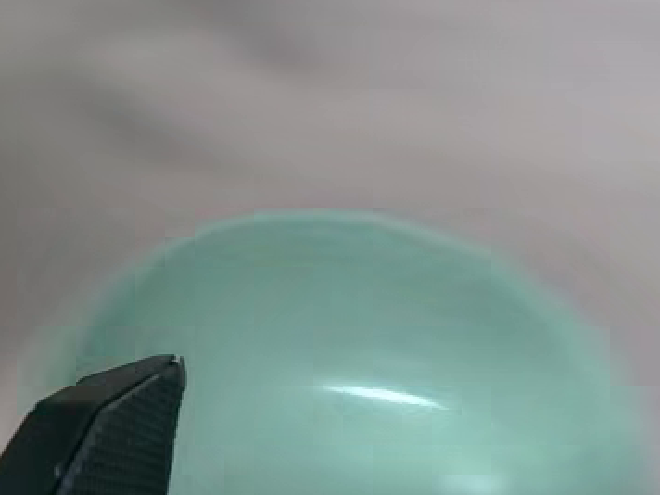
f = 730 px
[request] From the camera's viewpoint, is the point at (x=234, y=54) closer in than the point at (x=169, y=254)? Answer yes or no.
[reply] no
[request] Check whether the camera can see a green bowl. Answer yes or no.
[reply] yes
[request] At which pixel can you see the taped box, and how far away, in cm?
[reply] not in this picture
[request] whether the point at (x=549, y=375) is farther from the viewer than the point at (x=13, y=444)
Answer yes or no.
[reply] yes
